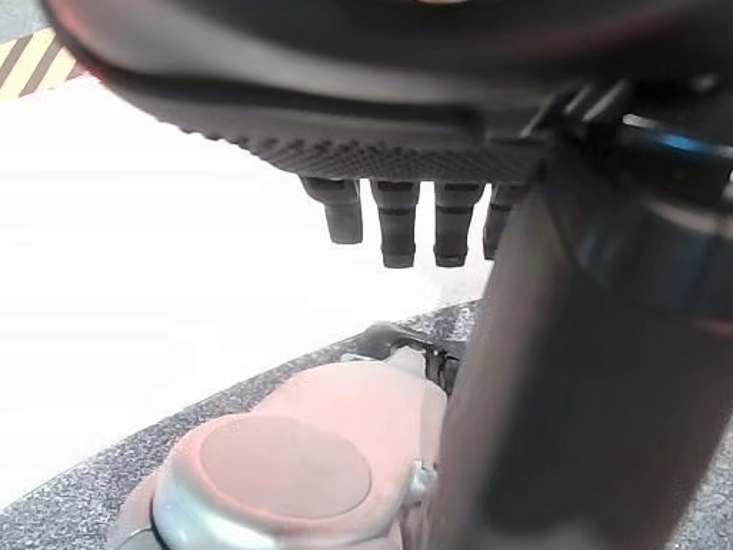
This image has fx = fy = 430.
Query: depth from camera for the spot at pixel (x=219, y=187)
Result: I'd say 0.521m.
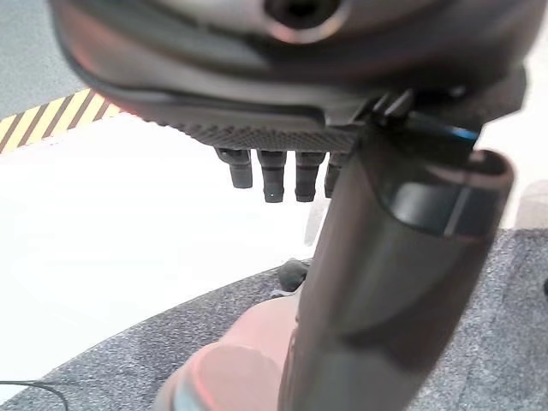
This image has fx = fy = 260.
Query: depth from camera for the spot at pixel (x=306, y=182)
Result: I'd say 0.187m.
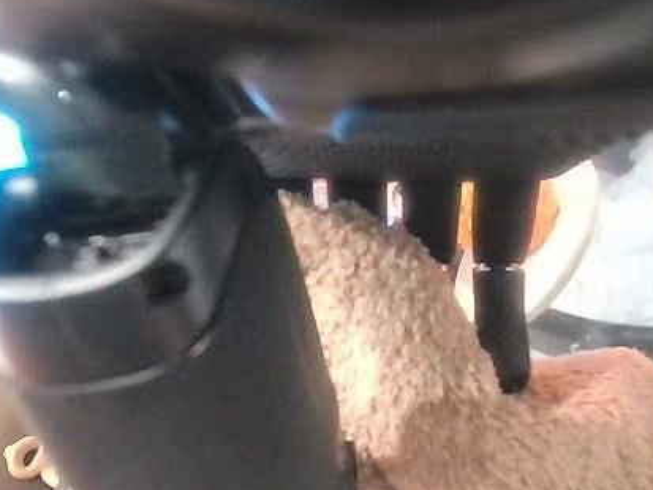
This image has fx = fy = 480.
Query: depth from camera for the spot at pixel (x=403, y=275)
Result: I'd say 0.082m.
